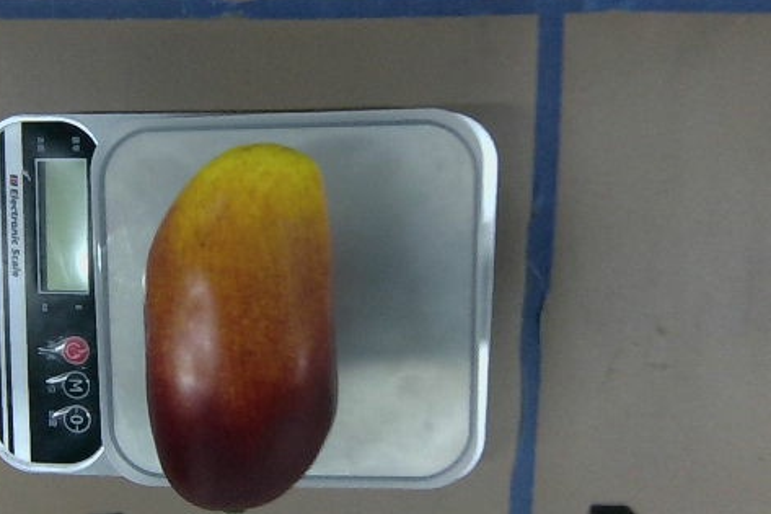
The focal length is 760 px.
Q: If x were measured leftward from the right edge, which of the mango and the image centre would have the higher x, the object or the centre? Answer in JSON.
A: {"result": "the object"}
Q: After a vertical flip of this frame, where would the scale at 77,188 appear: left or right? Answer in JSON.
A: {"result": "left"}
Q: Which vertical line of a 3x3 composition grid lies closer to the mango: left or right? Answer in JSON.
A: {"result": "left"}
